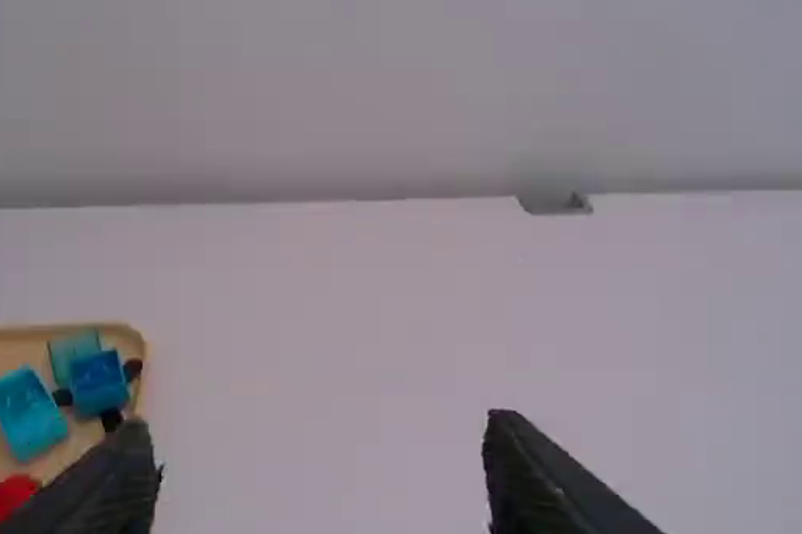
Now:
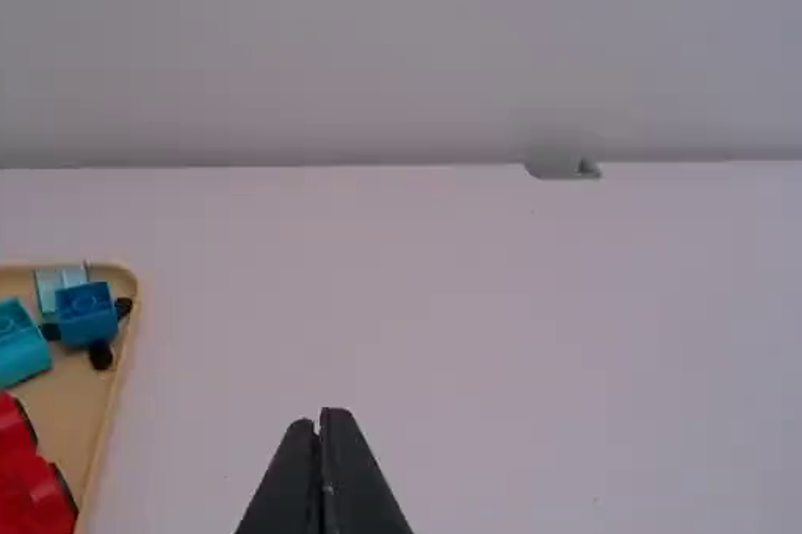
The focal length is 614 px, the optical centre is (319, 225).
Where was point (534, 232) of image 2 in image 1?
[526, 277]
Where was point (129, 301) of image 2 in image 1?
[138, 362]
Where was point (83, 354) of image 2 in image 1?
[96, 421]
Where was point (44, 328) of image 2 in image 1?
[57, 394]
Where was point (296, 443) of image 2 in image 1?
on the gripper
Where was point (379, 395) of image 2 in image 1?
[375, 461]
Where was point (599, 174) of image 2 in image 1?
[590, 208]
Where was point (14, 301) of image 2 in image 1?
[30, 371]
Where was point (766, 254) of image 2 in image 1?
[749, 300]
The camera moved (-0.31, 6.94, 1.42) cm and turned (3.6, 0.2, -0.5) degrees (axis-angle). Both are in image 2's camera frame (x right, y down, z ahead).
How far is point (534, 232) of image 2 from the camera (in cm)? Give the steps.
Same point in image 1: (526, 277)
Lens distortion: small
Without the rotation = (526, 277) rotated by (-3.6, -0.2, 0.5) degrees = (525, 318)
Parallax in y = 318 - 232 = 86 px
Pixels from centre = 318 - 225 = 93 px
Depth = (focal length * move down - pixels from centre * move ahead) / parallax = (614 * 6.94 - 93 * 1.42) / 86 = (4261.16 - 132.06) / 86 = 4129.1 / 86 = 48.0 cm
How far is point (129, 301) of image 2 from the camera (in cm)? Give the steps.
Same point in image 1: (138, 362)
Lens distortion: small
Without the rotation = (138, 362) rotated by (-3.6, -0.2, 0.5) degrees = (131, 402)
Parallax in y = 402 - 301 = 101 px
Pixels from centre = 402 - 225 = 177 px
Depth = (focal length * move down - pixels from centre * move ahead) / parallax = (614 * 6.94 - 177 * 1.42) / 101 = (4261.16 - 251.34) / 101 = 4009.82 / 101 = 39.7 cm
